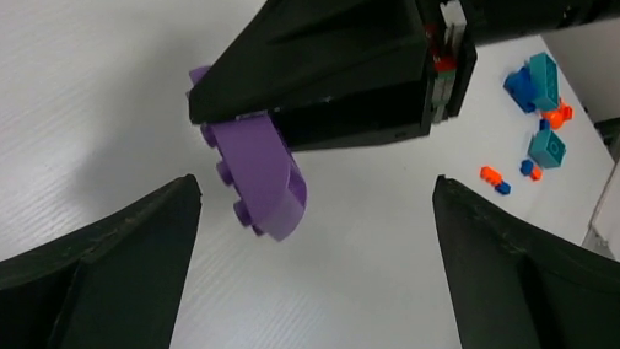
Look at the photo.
Question: How wide is the purple lego at (255, 165) where the fingers would close on it?
Answer: 0.8 inches.

Question: What's the biggest dimension of the purple lego at (255, 165)?
Answer: 1.8 inches.

Question: Let me know the depth of the purple lego at (255, 165).
Answer: 6.2 inches.

